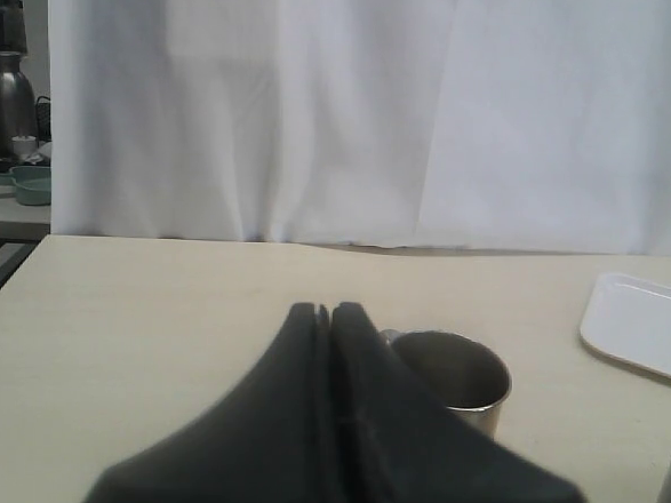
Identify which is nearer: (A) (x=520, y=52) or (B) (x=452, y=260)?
(A) (x=520, y=52)

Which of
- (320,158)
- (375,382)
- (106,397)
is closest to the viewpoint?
(375,382)

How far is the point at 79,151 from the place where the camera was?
2.064 ft

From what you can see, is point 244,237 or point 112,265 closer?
point 112,265

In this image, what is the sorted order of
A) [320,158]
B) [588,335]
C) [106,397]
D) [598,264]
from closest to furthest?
[106,397] < [588,335] < [320,158] < [598,264]

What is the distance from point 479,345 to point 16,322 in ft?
1.301

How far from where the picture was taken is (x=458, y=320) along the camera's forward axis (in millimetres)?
574

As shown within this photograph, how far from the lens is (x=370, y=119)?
2.108 ft

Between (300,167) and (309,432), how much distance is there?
0.604 meters

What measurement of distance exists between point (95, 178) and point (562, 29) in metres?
0.560

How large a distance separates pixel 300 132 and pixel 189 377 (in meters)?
0.310

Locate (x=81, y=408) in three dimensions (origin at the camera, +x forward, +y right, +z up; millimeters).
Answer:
(419, -184, -113)

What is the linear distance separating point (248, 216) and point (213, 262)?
7.9cm

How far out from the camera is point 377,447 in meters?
0.065

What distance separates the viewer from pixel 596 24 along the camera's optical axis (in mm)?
638

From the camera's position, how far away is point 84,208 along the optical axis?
2.153ft

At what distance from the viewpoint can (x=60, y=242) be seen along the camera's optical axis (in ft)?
2.136

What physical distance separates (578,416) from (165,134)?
497 millimetres

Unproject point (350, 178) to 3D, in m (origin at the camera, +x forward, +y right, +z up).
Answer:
(0.670, 0.018, 0.087)

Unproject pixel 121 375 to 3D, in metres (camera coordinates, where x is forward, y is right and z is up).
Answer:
(0.455, -0.169, -0.098)

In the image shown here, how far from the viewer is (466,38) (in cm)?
62.1

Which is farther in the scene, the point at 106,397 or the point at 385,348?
the point at 106,397

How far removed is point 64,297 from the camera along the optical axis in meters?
0.548
